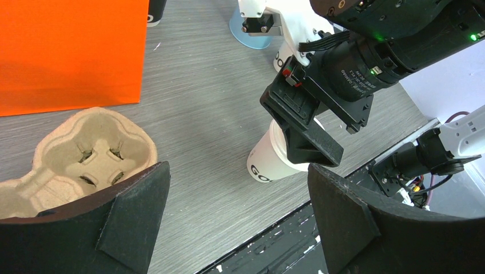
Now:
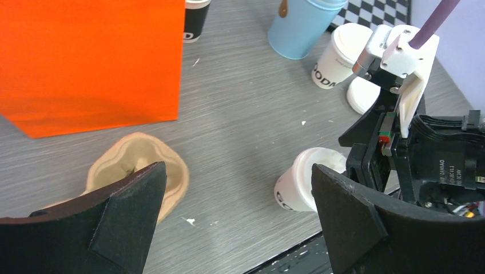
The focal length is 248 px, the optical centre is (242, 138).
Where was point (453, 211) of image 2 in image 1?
[405, 185]
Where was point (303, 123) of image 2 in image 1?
hidden
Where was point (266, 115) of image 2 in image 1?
[232, 100]
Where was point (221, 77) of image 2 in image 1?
[184, 62]
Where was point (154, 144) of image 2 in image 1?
[115, 120]
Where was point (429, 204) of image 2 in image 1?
[385, 180]
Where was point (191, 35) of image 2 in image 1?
[151, 17]
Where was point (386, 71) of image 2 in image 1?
moved
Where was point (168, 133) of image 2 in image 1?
[129, 117]
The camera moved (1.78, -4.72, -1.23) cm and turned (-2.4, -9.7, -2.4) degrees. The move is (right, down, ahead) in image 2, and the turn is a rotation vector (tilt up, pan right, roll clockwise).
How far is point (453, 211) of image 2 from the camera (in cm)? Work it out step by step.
In image 1: (405, 185)
Lens distortion: small
Without the rotation = (405, 185) rotated by (2.4, 9.7, 2.4) degrees = (469, 189)
Shift in y = 189 − 211 = -22 px
Pixels from centre = 189 − 138 = 51 px
Depth = (focal length × move down − pixels from centre × move ahead) / shift = (248 × (-4.72) − 51 × (-1.23)) / (-22) = (-1170.56 − (-62.73)) / (-22) = -1107.83 / (-22) = 50.4 cm
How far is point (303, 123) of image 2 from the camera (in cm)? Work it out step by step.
In image 1: hidden, so can't triangulate
Depth ≈ 49.2 cm
